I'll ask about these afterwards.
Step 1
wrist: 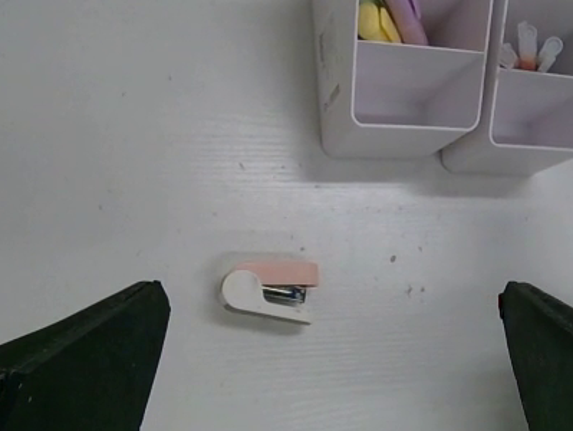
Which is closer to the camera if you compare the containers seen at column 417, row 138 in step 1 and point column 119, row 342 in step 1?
Point column 119, row 342 in step 1.
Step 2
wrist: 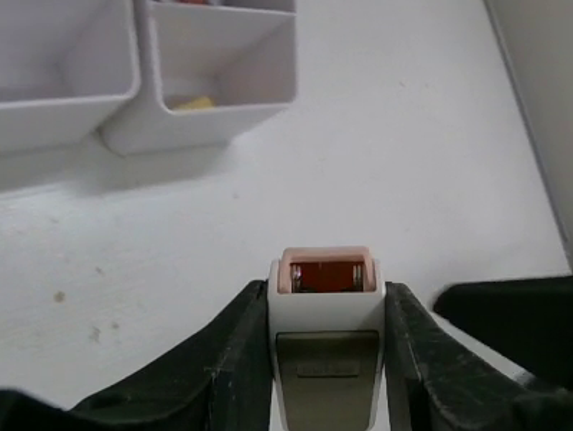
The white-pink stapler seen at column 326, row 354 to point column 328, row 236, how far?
Around 12.5 in.
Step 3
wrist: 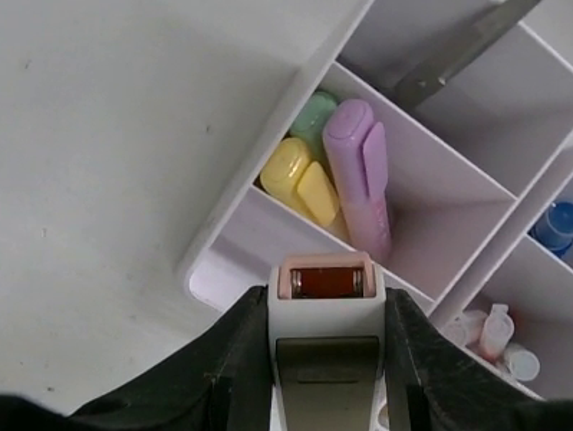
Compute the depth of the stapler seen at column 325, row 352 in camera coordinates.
Around 5.0 in.
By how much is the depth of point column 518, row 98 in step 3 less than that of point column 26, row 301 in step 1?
5.2 in.
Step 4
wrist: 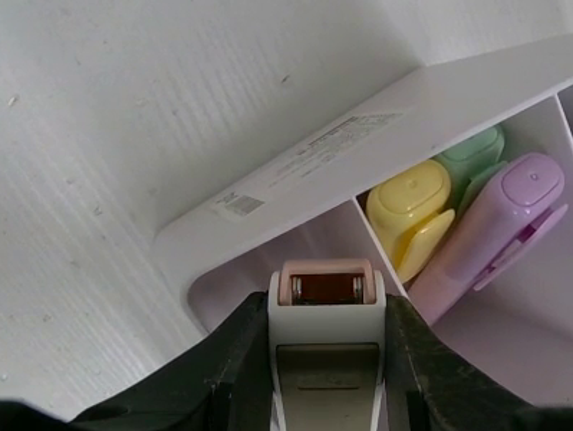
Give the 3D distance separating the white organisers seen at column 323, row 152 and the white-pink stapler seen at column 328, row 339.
Around 3.1 in.
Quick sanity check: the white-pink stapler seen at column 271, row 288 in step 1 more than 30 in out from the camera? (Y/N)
N.
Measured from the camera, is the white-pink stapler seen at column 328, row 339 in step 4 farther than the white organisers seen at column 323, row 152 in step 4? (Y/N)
N.
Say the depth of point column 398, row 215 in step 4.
Around 5.4 in.
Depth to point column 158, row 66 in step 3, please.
Around 11.7 in.
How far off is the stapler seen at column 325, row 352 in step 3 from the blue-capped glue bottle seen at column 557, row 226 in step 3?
Around 5.3 in.
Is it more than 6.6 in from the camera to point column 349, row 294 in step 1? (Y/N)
Y.
